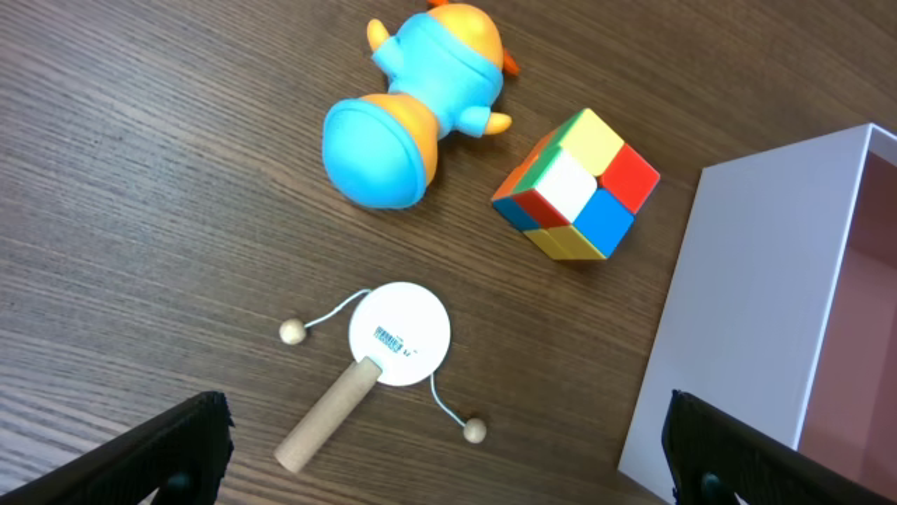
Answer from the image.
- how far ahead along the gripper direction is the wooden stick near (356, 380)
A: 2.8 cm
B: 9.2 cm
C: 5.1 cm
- B
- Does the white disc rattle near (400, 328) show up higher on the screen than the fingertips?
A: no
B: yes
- B
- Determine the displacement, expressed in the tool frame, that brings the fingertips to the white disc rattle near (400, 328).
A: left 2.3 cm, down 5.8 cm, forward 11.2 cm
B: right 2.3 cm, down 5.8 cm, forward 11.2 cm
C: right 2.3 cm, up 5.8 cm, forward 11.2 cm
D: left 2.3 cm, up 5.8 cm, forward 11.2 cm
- A
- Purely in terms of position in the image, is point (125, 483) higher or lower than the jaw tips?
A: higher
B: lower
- B
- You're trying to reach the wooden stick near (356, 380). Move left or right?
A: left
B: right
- A
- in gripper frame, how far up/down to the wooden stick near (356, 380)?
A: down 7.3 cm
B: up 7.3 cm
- A
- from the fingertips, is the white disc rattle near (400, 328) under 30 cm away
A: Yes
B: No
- A
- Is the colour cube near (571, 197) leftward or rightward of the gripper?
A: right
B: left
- A
